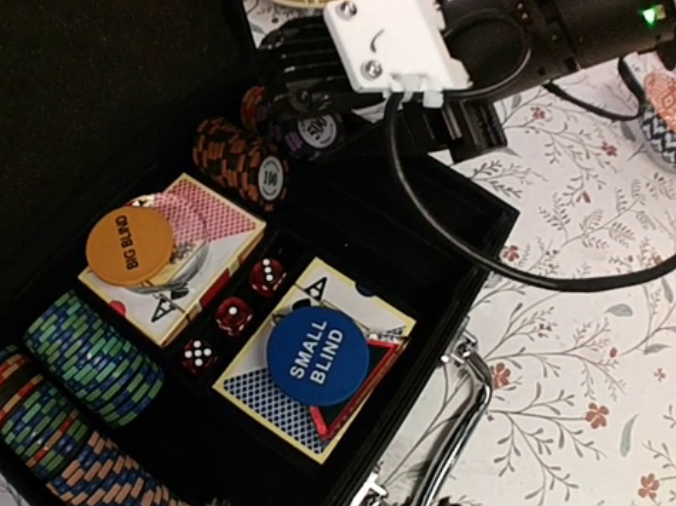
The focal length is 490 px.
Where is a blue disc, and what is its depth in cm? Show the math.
Location: (317, 345)
Edges: (267, 356), (368, 356)
Apparent size = 368 − 267 = 101 px
Real size ≈ 4.8 cm
Depth = focal length × real size / apparent size = 490 × 4.8 / 101 = 23.3 cm
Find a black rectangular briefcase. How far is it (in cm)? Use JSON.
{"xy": [54, 74], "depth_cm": 21.1}
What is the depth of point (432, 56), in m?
0.172
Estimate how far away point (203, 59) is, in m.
0.294
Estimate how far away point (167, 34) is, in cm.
26.3
